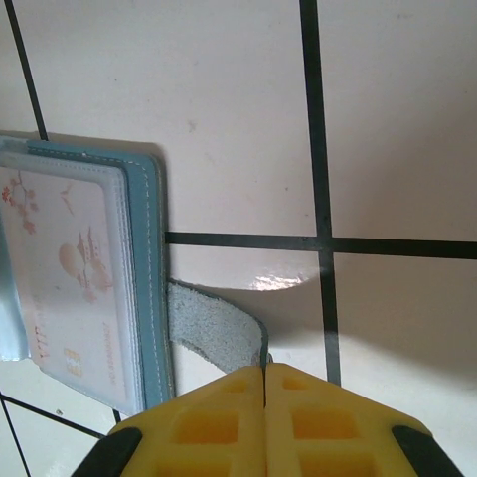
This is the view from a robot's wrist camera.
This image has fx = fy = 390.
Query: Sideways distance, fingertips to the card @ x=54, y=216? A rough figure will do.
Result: My estimate is 7 cm left.
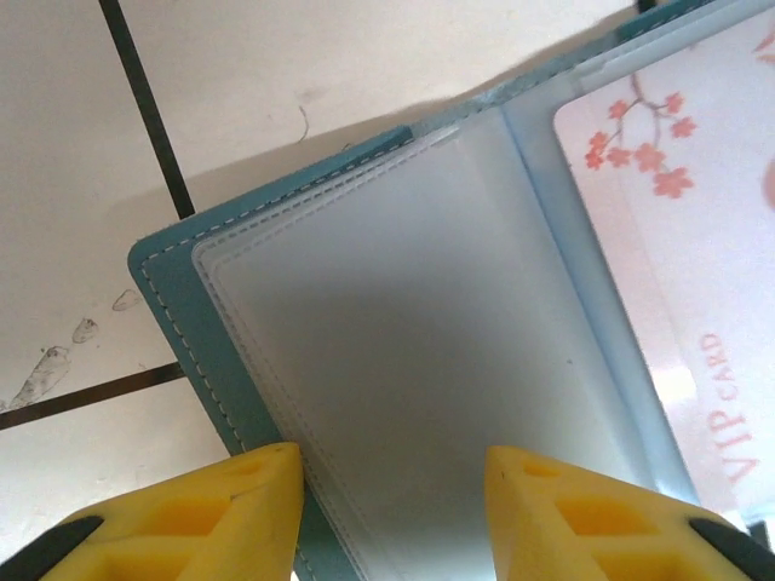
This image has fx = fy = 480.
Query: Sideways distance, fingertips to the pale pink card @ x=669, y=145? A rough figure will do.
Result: My estimate is 5 cm right.
